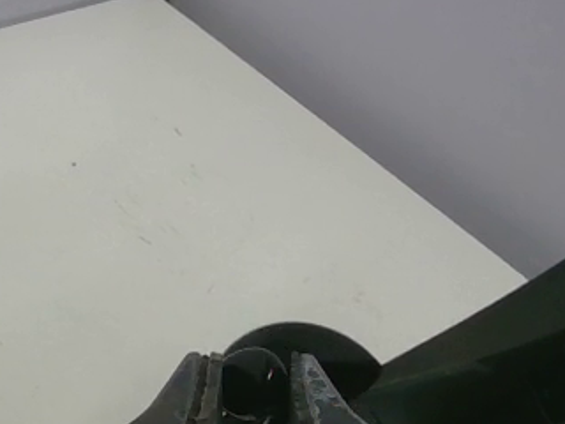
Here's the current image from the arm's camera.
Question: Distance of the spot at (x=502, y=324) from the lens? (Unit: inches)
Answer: 7.8 inches.

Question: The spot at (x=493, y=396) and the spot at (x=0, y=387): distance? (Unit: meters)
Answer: 0.342 meters.

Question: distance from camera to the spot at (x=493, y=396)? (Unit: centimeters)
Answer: 19.6 centimeters.

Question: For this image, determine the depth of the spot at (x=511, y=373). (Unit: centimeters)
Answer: 19.4 centimeters.

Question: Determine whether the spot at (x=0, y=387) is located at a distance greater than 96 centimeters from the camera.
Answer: No.

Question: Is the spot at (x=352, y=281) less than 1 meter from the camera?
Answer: Yes.

